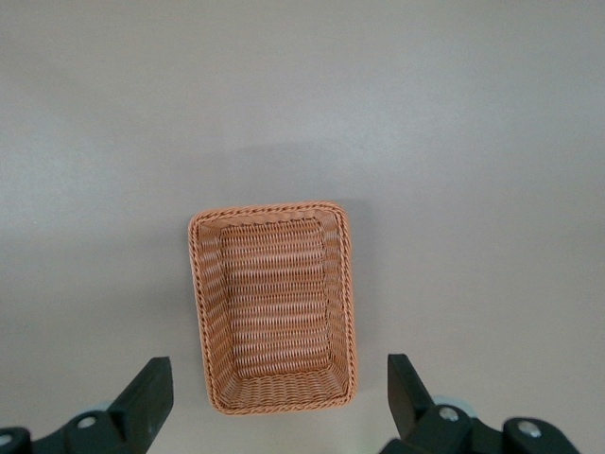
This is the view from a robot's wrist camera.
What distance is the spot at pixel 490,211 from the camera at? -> About 60.6 cm
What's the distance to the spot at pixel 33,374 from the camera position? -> About 64.3 cm
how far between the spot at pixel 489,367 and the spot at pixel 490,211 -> About 28.0 cm
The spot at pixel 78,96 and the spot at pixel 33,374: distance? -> About 49.0 cm
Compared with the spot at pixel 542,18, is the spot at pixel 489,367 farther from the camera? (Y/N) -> Y
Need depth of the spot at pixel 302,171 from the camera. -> About 59.7 cm
